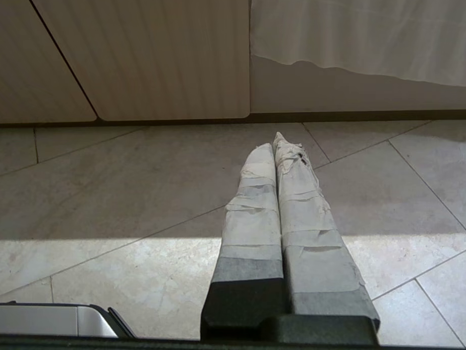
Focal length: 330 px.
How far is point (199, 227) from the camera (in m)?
0.784
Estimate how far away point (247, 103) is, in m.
0.861
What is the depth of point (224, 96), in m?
0.849
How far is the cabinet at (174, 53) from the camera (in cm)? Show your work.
Actual size ≈ 42.0 cm
Edge pixels: (63, 53), (248, 53)
Apparent size = 248 - 63 = 185 px
Depth = focal length * actual size / apparent size = 330 * 42.0 / 185 = 74.9 cm
